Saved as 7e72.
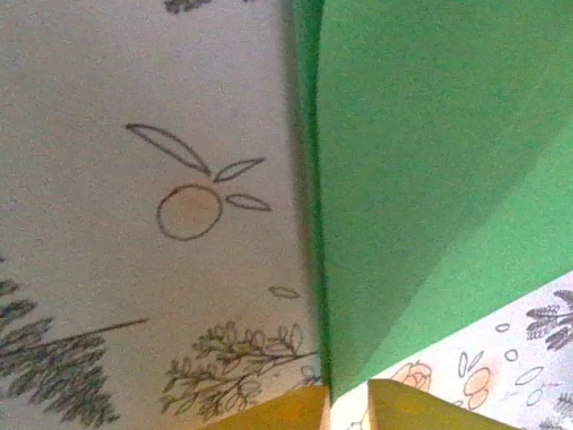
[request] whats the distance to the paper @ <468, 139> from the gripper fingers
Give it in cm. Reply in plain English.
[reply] Distance from the claw tips to the paper @ <468, 139> is estimated at 5.3 centimetres.
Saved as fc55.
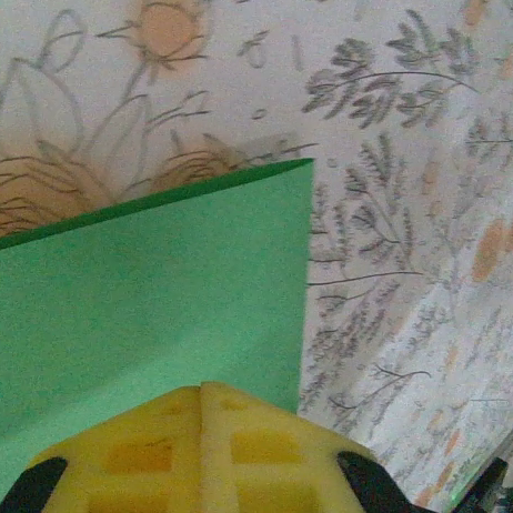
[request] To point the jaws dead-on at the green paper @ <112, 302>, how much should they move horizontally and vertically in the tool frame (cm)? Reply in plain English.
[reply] The lateral and vertical move bringing the gripper in line with the green paper @ <112, 302> is 1.9 centimetres to the left and 2.1 centimetres up.
